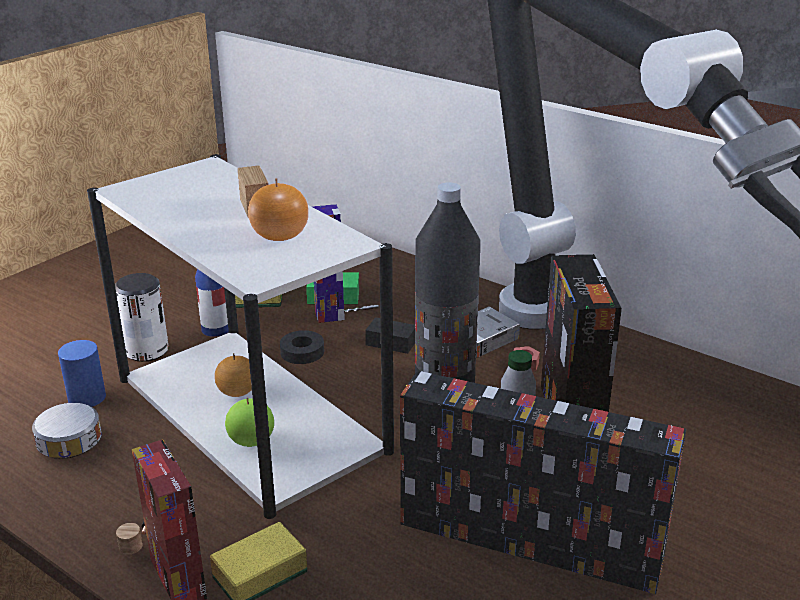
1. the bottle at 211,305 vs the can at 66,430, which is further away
bottle
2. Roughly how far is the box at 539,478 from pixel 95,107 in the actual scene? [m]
1.13
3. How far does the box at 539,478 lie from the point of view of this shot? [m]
1.06
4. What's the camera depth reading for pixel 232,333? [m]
1.54
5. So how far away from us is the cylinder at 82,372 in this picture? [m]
1.35
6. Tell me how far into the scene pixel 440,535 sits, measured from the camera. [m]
1.16
